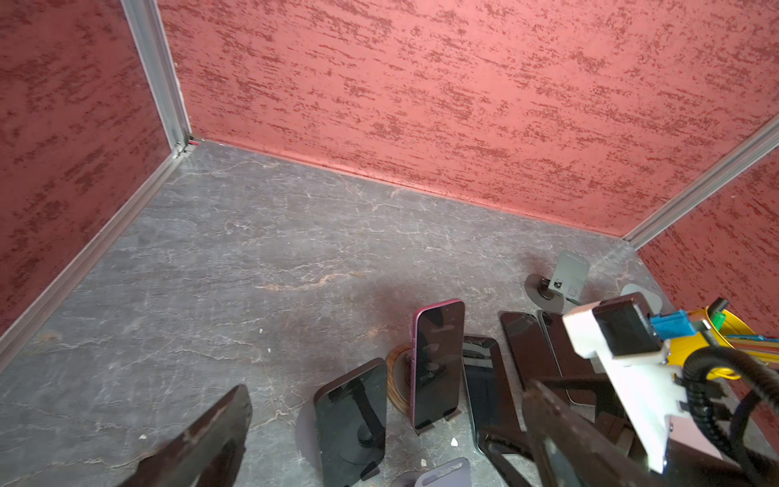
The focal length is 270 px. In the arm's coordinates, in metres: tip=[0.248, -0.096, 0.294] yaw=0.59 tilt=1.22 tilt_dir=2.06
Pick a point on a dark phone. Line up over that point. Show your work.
Dark phone: pixel (350, 403)
Spot straight below the gripper: (323, 470)
Error right in the image ≈ 0.013 m
Error up in the image ≈ 0.039 m
Image right, in the arm's axes = (cos(yaw), sin(yaw)) = (cos(0.59), sin(0.59)) = (0.831, 0.556)
Image up, in the arm's axes = (-sin(yaw), cos(yaw)) = (-0.556, 0.831)
Move = error right × image right + error up × image up = 0.013 × (0.831, 0.556) + 0.039 × (-0.556, 0.831) = (-0.011, 0.040) m
New position = tip + move = (0.248, -0.096) + (-0.011, 0.040) = (0.237, -0.056) m
Distance to move = √((-0.011)² + 0.040²) = 0.041 m
Lined up already (within 0.02 m)? 0.041 ≥ 0.02, so no
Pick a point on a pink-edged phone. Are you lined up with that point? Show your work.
Pink-edged phone: pixel (439, 320)
Spot straight below the gripper: (323, 470)
Error right in the image ≈ 0.107 m
Error up in the image ≈ 0.122 m
Image right, in the arm's axes = (cos(yaw), sin(yaw)) = (cos(0.59), sin(0.59)) = (0.831, 0.556)
Image up, in the arm's axes = (-sin(yaw), cos(yaw)) = (-0.556, 0.831)
Move = error right × image right + error up × image up = 0.107 × (0.831, 0.556) + 0.122 × (-0.556, 0.831) = (0.021, 0.161) m
New position = tip + move = (0.248, -0.096) + (0.021, 0.161) = (0.269, 0.065) m
Distance to move = √(0.021² + 0.161²) = 0.162 m
Lined up (within 0.02 m)? 0.162 ≥ 0.02, so no
